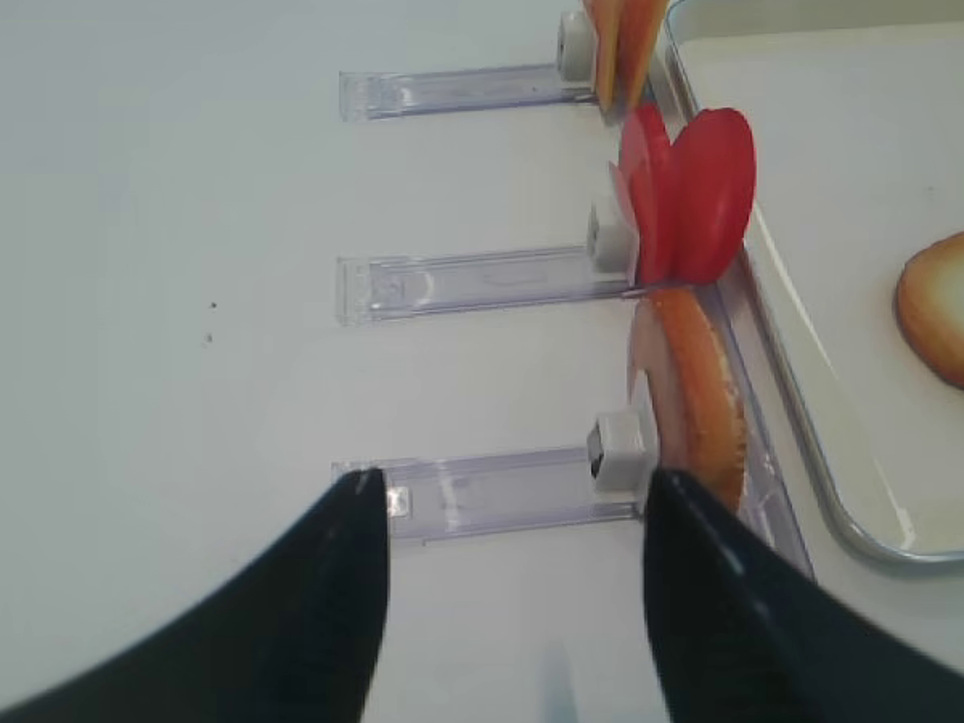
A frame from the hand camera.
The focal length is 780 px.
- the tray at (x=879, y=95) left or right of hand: right
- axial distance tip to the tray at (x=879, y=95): 38.9 centimeters
